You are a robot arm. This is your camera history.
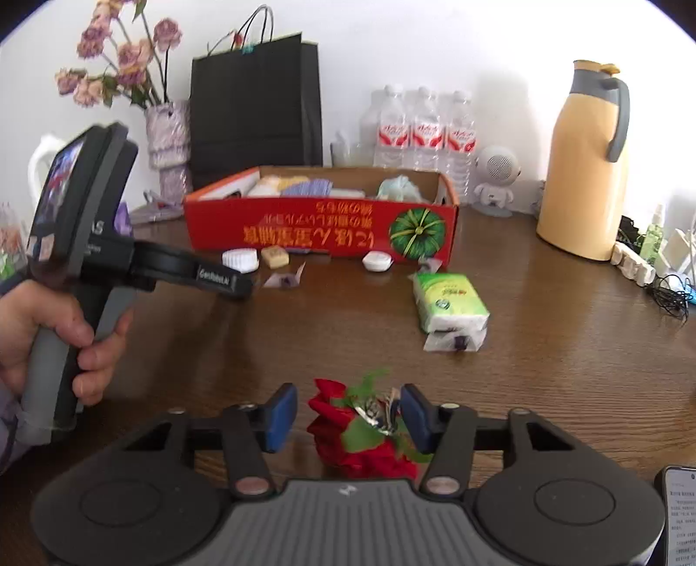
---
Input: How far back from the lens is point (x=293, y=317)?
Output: 26.6cm.
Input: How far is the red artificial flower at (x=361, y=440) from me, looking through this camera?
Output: 11.9cm.
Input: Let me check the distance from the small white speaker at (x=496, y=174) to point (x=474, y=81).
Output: 19.7cm.
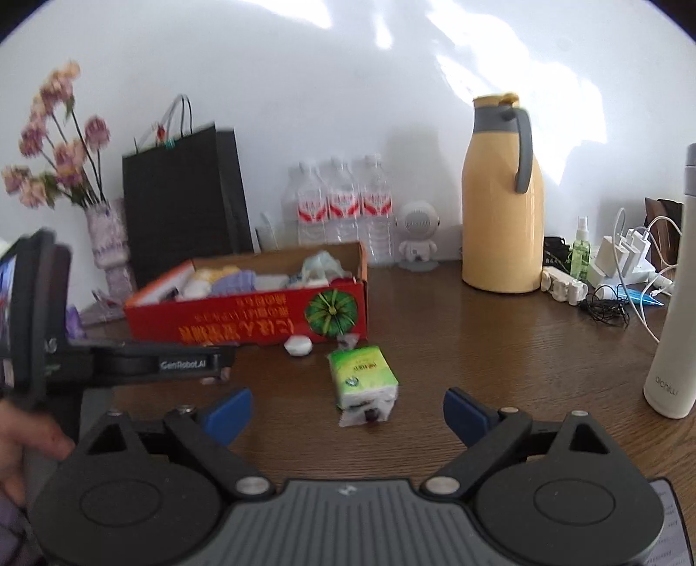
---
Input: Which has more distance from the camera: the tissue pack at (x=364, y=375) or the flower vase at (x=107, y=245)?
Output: The flower vase.
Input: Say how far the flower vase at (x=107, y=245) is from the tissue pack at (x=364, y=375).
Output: 65.4cm.
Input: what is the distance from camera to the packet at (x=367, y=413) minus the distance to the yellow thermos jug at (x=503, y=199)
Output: -16.3cm.
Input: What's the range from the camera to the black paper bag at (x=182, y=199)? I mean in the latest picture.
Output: 53.1cm.
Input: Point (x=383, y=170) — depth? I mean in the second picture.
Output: 58.6cm.
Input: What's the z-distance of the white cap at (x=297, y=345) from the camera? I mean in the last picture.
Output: 35.0cm.
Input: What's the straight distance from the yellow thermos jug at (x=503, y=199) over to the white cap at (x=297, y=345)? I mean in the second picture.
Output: 35.0cm.
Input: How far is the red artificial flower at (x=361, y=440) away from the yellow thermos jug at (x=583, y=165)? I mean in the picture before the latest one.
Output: 46.8cm.
